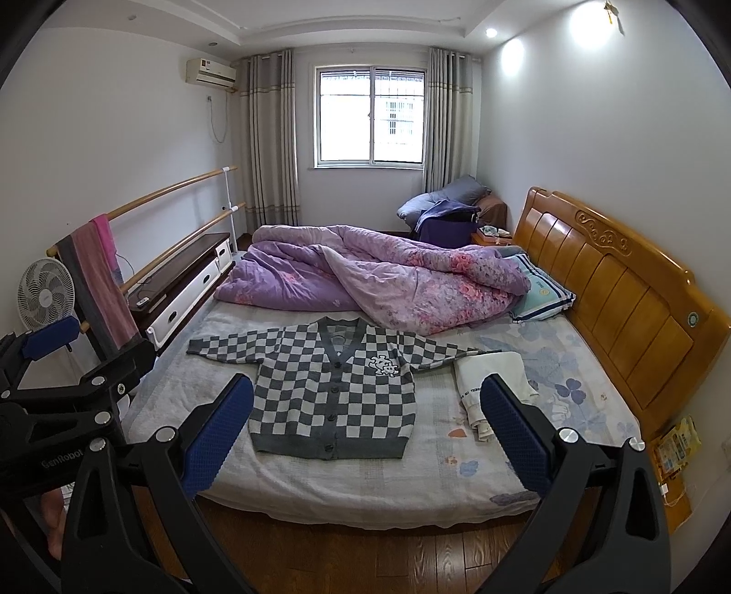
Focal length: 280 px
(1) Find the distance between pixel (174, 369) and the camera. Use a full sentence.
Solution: Relative to the camera, pixel (174, 369) sits at a depth of 97 centimeters.
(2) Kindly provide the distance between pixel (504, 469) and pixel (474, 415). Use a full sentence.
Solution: The segment joining pixel (504, 469) and pixel (474, 415) has a length of 22 centimeters.
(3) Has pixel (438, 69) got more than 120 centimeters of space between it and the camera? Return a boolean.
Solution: true
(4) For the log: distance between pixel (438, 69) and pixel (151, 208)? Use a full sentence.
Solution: The estimated distance from pixel (151, 208) to pixel (438, 69) is 347 centimeters.
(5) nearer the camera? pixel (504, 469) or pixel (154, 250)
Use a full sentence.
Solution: Of the two, pixel (504, 469) and pixel (154, 250), the one nearest the camera is pixel (504, 469).
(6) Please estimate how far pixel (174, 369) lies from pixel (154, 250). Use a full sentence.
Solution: From pixel (174, 369) to pixel (154, 250) it is 165 centimeters.
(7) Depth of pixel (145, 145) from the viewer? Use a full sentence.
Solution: Along the camera's viewing axis, pixel (145, 145) is 157 centimeters out.
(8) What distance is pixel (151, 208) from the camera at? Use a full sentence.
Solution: Measured from the camera, pixel (151, 208) is 188 centimeters away.
